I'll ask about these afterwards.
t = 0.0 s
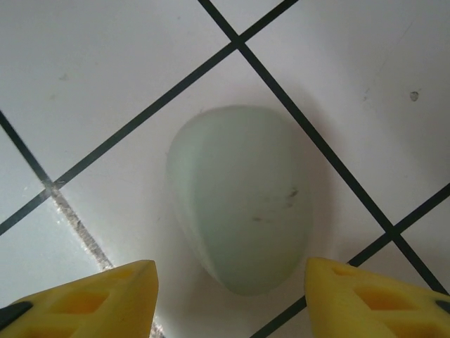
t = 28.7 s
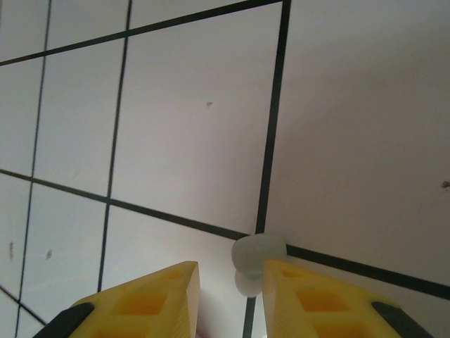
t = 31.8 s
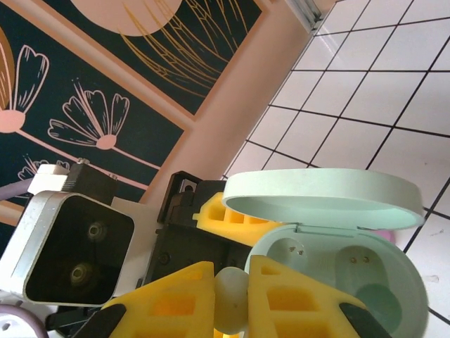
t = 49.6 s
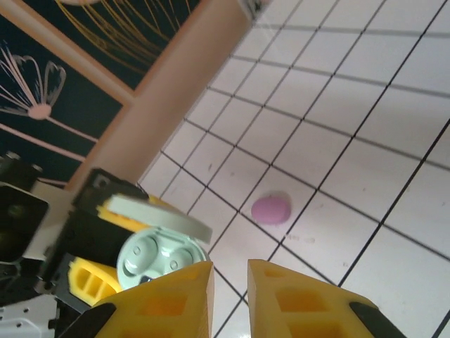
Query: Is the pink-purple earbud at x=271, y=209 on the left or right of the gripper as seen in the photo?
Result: Right
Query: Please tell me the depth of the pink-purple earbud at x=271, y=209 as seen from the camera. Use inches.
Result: Around 17.3 inches
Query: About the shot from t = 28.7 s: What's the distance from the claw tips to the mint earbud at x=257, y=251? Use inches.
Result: Around 0.6 inches
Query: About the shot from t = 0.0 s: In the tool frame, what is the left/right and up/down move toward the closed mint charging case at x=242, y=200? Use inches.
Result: Right by 0.2 inches and up by 0.6 inches
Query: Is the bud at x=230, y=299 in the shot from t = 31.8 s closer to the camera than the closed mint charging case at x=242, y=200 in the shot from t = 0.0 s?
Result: Yep
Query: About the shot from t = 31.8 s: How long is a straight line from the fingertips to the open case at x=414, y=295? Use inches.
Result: Around 2.2 inches
